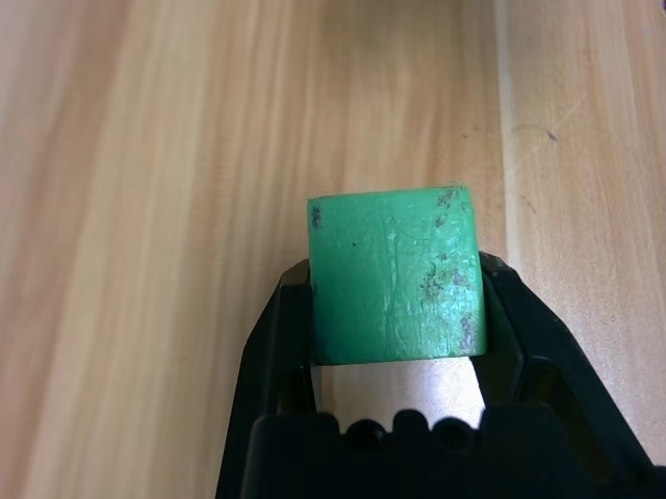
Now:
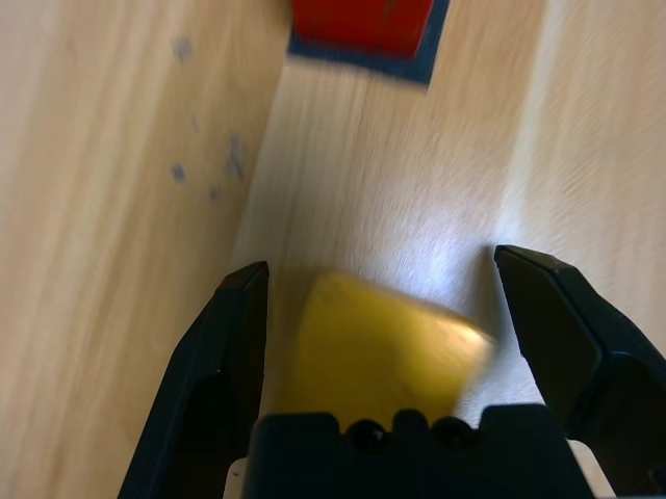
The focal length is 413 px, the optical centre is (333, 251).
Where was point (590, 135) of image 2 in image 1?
hidden
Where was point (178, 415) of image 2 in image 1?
on the gripper
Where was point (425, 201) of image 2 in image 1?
hidden
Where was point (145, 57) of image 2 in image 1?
[218, 370]
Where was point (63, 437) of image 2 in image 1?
out of view
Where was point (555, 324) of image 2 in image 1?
on the gripper
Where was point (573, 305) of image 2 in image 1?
on the gripper
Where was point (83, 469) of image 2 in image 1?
out of view
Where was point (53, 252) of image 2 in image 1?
out of view
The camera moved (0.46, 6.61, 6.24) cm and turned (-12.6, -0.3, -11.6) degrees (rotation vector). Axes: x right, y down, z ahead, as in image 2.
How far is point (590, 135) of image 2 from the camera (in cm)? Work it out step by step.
In image 1: hidden, so can't triangulate
Depth by eye ≈ 12.9 cm
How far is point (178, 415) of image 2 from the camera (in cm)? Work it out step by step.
In image 1: it moves with the camera, so can't triangulate
Depth by eye ≈ 6.8 cm
